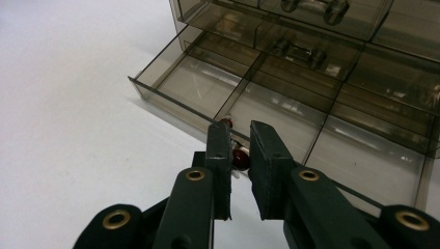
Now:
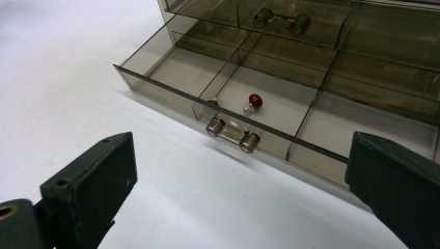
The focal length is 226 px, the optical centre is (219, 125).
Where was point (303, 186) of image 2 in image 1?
hidden
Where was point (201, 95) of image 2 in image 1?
[217, 115]
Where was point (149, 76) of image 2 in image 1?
[160, 85]
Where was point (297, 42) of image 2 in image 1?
[310, 71]
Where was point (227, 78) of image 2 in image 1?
[239, 93]
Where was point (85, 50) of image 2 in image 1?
[88, 49]
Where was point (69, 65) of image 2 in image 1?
[72, 65]
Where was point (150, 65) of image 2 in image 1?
[161, 74]
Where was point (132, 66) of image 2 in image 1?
[146, 79]
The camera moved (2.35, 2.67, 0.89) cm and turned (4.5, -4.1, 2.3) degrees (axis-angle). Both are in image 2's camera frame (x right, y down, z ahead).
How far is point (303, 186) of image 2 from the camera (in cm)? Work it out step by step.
Match in image 1: hidden, so can't triangulate
Depth by eye ≈ 13.3 cm
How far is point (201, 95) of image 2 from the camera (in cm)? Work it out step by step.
Match in image 1: (217, 115)
Lens distortion: small
Corrected for the turn = (217, 115) rotated by (-4.5, 4.1, -2.3) degrees = (233, 133)
Shift in y = 133 - 95 = 38 px
Pixels from centre = 133 - 125 = 8 px
Depth = (focal length × move down - pixels from centre × move ahead) / shift = (226 × 2.67 - 8 × 0.89) / 38 = (603.42 - 7.12) / 38 = 596.3 / 38 = 15.7 cm
